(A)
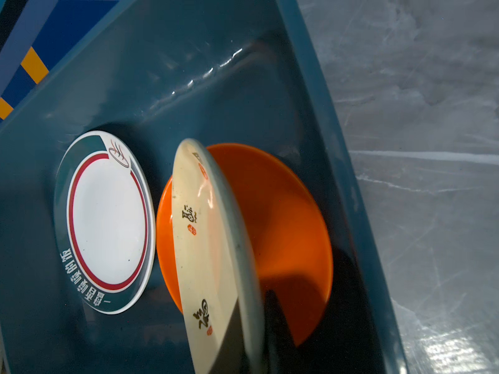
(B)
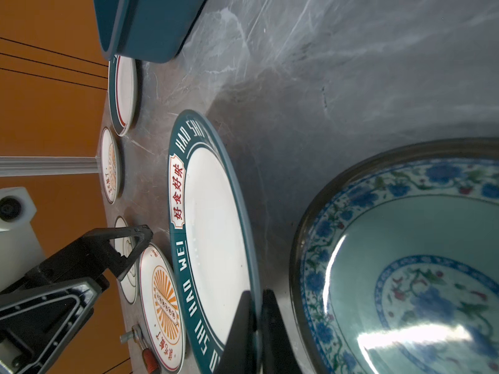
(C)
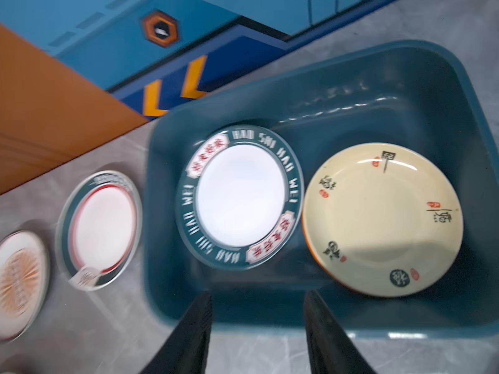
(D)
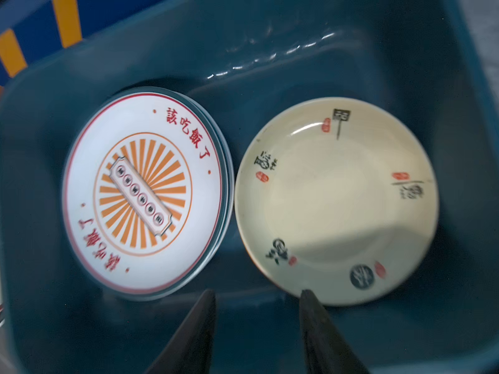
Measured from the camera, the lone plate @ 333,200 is 177 millimetres away.
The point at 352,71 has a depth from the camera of 182 millimetres.
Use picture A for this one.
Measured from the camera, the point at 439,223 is 126 millimetres away.
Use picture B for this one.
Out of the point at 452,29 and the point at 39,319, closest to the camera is the point at 452,29.
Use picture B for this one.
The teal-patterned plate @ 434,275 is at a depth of 93 millimetres.
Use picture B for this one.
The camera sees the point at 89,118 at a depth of 656 millimetres.
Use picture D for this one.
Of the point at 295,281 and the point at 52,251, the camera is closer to the point at 295,281.
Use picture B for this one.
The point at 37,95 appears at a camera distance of 543 millimetres.
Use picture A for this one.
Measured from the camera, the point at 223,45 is 155 millimetres away.
